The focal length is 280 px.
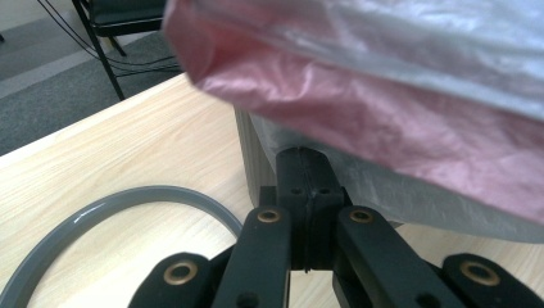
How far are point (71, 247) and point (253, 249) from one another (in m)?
0.339

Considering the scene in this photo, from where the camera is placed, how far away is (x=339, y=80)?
0.270 ft

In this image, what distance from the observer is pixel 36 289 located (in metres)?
0.283

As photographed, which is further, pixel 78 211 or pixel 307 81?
pixel 78 211

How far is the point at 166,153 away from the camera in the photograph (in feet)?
1.241

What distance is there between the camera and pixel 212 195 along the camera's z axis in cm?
35.0

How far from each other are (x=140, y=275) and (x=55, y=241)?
0.099 metres

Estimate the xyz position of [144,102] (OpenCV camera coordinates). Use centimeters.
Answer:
(-19.4, -7.9, 42.4)

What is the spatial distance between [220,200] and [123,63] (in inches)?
51.55

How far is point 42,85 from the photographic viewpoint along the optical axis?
127.5 cm

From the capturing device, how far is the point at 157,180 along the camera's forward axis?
0.356 meters

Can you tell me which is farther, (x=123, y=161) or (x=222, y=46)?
(x=123, y=161)

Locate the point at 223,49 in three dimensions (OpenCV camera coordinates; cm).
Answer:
(-1.5, -3.3, 8.7)

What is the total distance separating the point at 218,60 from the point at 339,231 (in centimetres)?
6.3

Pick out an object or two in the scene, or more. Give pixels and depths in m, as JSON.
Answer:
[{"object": "bag", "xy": [386, 84], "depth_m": 0.080}]

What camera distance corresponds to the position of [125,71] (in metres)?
1.334

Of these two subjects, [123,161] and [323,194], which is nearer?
[323,194]

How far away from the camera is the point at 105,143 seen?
1.247ft
